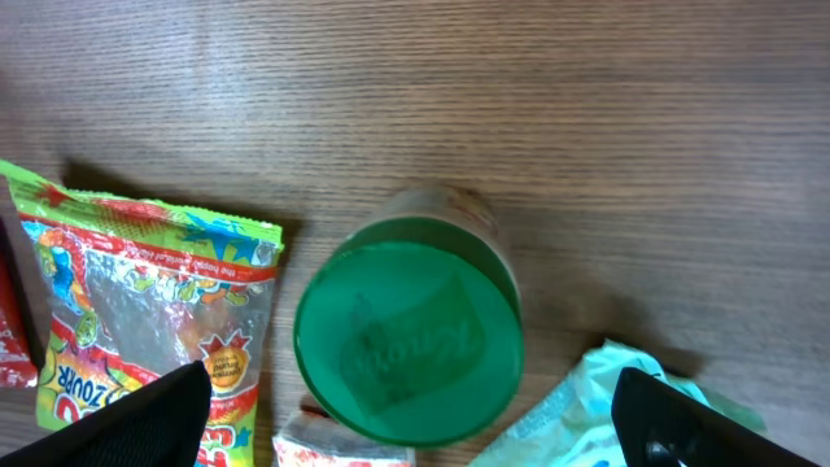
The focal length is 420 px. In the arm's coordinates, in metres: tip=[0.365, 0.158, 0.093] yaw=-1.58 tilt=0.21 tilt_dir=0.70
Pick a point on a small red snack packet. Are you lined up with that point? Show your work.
Small red snack packet: at (23, 369)
Where the gripper would land: (421, 337)
Offset right in the picture ≈ -0.250 m
Offset up in the picture ≈ -0.088 m
Picture right, in the arm's axes = (cos(yaw), sin(yaw)) = (cos(-1.58), sin(-1.58)) = (-0.009, -1.000)
Picture up, in the arm's axes = (-sin(yaw), cos(yaw)) = (1.000, -0.009)
Move = offset right × picture right + offset up × picture up = -0.250 × (-0.009, -1.000) + (-0.088) × (1.000, -0.009) = (-0.086, 0.251) m
Goal = tip + move = (0.365, 0.158) + (-0.086, 0.251) = (0.279, 0.409) m
Length of the move = √((-0.086)² + 0.251²) = 0.265 m
Lined up (within 0.02 m)? 0.265 ≥ 0.02, so no
